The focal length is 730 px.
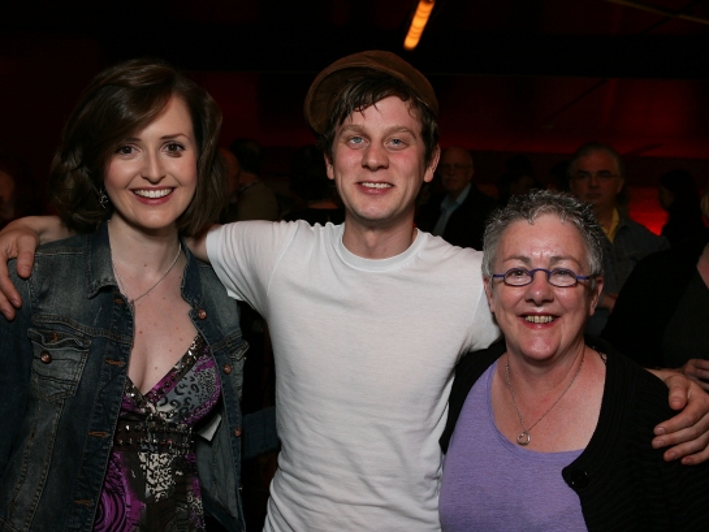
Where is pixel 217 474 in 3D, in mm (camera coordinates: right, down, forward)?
(-407, 621, 2156)

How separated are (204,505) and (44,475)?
0.54 metres

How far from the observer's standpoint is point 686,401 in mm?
1760

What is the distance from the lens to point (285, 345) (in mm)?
1992

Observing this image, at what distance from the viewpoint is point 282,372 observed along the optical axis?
2.03m

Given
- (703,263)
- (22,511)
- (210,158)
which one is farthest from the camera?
(703,263)

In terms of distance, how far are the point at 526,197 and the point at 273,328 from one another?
78cm

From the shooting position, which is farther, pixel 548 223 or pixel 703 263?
pixel 703 263

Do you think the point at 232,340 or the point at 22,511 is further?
the point at 232,340

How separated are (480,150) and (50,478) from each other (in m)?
10.5

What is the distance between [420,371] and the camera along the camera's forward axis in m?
1.89

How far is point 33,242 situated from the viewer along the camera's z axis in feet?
6.17

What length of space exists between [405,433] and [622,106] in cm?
831

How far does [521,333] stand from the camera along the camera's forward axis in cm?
182

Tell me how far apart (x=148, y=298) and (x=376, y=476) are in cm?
80

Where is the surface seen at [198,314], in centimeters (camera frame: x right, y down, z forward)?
(-45, 14, 208)

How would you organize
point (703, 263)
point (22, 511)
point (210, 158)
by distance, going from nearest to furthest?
point (22, 511) → point (210, 158) → point (703, 263)

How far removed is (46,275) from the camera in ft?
6.12

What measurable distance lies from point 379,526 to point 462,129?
30.3ft

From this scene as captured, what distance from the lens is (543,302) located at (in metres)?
1.79

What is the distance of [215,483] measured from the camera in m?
2.16

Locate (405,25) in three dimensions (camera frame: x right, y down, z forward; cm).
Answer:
(48, -230, 693)
